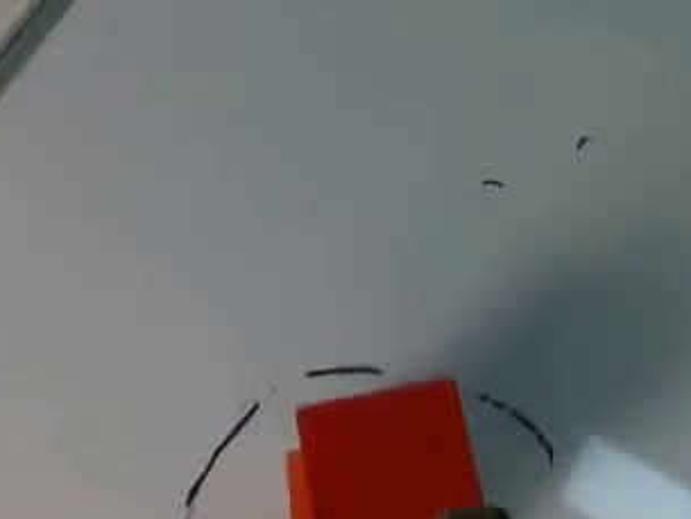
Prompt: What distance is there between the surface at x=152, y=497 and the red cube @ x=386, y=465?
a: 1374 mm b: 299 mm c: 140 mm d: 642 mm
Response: c: 140 mm

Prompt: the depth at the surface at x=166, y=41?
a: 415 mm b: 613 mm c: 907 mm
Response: b: 613 mm

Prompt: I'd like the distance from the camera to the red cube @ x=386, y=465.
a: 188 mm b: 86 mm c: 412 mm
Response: c: 412 mm

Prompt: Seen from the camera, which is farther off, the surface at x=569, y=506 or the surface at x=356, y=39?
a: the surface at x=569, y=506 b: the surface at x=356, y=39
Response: b: the surface at x=356, y=39

